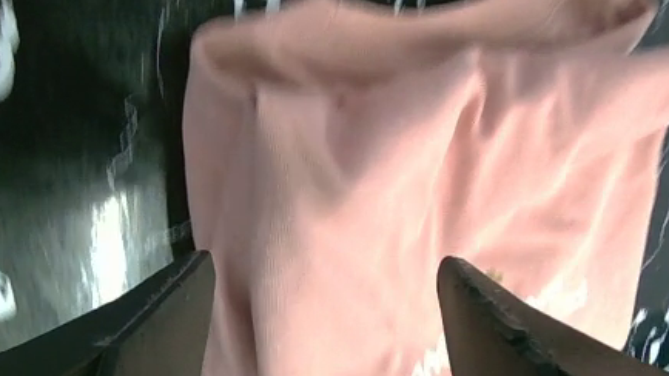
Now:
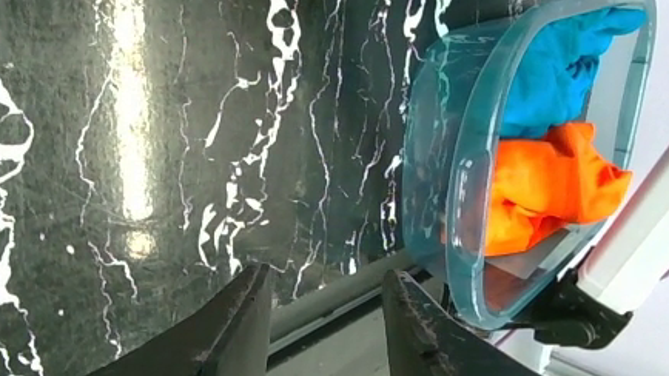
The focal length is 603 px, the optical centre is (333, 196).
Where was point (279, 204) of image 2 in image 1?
out of view
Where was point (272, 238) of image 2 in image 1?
out of view
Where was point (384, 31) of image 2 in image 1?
out of view
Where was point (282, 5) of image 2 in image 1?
out of view
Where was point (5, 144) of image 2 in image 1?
out of view
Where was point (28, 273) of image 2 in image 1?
out of view
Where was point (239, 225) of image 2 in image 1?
out of view
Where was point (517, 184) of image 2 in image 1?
out of view
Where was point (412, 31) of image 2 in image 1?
out of view
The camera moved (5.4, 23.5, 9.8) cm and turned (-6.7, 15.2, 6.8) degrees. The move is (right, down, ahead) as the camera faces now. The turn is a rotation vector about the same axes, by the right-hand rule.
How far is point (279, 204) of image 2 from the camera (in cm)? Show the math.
Match in image 1: out of view, so can't triangulate
Depth by eye ≈ 36.7 cm
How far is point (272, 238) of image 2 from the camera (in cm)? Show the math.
Match in image 1: out of view, so can't triangulate
Depth by eye ≈ 37.1 cm
